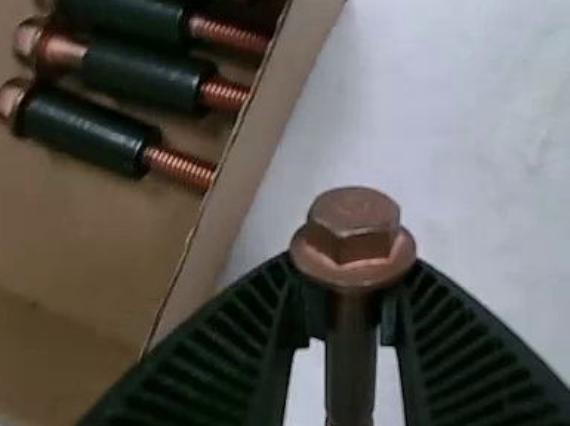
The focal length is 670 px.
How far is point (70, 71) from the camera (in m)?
0.215
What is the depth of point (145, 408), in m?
0.089
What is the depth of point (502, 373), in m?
0.094
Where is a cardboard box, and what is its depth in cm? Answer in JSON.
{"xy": [52, 265], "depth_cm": 23.4}
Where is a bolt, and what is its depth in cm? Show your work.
Location: (99, 135)
Edge pixels: (94, 162), (113, 111)
Span in the image = √((113 - 94)² + (162 - 111)²) = 54 px
Physical span ≈ 1.7 cm
Depth = focal length · physical span / span in the image = 670 · 1.7 / 54 = 21.1 cm
